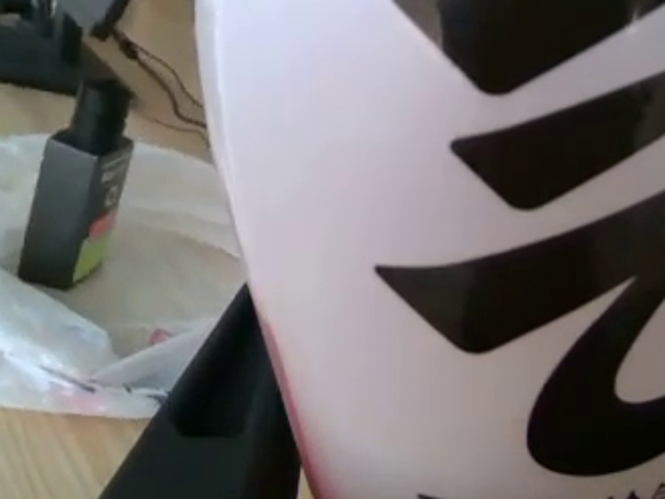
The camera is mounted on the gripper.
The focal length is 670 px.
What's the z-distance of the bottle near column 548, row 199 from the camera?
Roughly 5.3 cm from the viewpoint.
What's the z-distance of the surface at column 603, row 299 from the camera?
Roughly 5.7 cm from the viewpoint.
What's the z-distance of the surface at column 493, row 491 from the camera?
Roughly 6.9 cm from the viewpoint.
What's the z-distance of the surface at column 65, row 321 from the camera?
Roughly 37.0 cm from the viewpoint.
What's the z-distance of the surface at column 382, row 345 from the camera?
Roughly 6.4 cm from the viewpoint.
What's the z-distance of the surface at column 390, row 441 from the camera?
Roughly 7.0 cm from the viewpoint.
